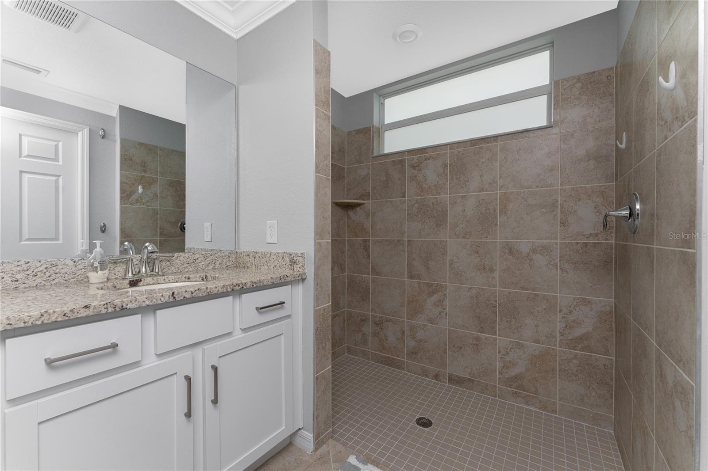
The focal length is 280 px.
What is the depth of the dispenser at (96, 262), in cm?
108.5
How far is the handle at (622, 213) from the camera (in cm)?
124.0
